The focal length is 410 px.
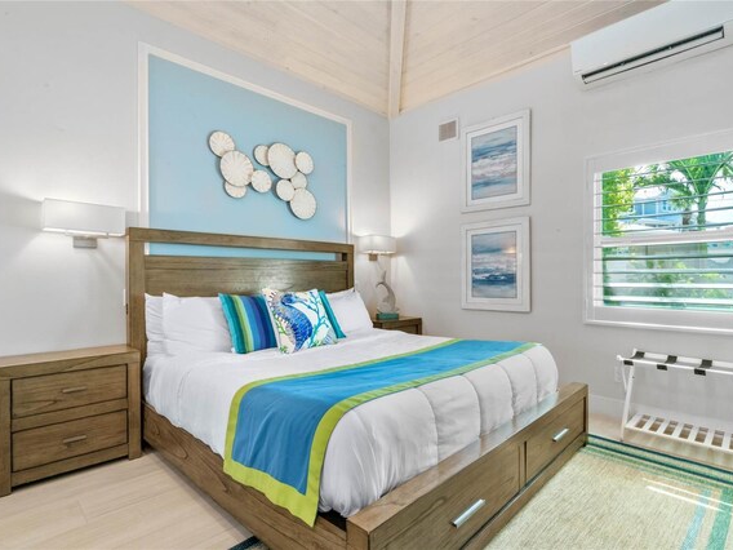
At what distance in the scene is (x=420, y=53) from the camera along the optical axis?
3859 millimetres

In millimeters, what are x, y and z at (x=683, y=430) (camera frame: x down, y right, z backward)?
(1023, 2087, -2665)

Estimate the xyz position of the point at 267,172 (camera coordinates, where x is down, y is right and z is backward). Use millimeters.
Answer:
(-881, -844, -3574)

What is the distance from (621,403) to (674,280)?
3.18 feet

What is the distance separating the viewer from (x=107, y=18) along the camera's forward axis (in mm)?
2788

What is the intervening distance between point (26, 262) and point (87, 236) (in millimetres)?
337

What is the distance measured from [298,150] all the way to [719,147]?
3.15 metres

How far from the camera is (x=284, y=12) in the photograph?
10.8ft

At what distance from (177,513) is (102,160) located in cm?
220

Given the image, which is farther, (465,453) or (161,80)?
(161,80)

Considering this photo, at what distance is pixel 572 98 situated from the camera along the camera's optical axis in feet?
10.7

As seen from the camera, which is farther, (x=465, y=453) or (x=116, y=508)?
(x=116, y=508)

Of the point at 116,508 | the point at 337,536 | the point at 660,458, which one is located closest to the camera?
the point at 337,536

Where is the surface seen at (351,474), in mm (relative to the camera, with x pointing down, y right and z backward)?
(612, -44, -1270)

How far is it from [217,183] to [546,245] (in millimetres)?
2722

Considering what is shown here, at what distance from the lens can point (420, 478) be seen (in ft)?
4.69

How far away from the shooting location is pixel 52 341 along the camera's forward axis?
100 inches

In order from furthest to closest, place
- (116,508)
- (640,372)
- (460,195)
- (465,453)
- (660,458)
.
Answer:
(460,195)
(640,372)
(660,458)
(116,508)
(465,453)

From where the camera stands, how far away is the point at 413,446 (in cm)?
146

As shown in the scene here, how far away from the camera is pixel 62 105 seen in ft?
8.61

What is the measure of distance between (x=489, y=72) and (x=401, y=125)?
112 centimetres

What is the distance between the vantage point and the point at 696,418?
8.82ft

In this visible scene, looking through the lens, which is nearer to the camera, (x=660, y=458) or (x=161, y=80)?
(x=660, y=458)
